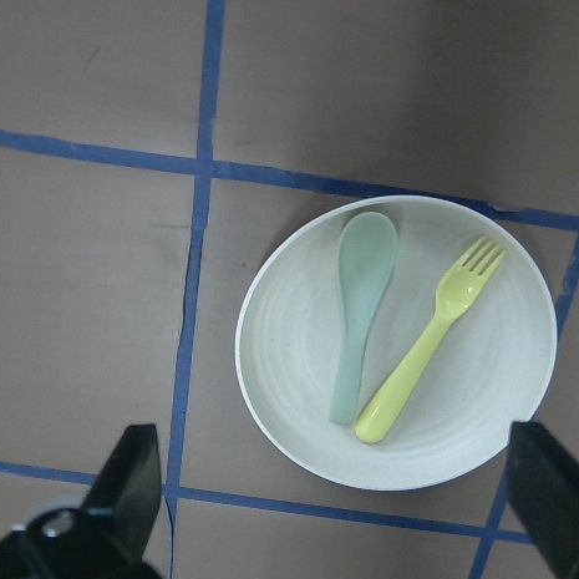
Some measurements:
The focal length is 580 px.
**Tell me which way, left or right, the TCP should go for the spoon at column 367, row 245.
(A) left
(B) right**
B

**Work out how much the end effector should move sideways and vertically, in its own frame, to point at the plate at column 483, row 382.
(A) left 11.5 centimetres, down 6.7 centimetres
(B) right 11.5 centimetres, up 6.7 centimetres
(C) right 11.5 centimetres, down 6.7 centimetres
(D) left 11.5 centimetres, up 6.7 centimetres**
C

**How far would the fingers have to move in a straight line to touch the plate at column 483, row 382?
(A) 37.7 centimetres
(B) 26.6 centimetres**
B

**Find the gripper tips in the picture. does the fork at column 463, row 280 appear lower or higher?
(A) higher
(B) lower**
A

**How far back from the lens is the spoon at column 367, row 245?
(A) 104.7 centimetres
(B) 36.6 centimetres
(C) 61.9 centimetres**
B

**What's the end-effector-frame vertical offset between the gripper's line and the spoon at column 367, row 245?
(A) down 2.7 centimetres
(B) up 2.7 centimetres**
B

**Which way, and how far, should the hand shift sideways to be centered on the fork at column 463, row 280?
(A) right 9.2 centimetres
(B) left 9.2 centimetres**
A

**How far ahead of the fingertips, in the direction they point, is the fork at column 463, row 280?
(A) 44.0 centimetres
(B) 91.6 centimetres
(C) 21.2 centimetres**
C

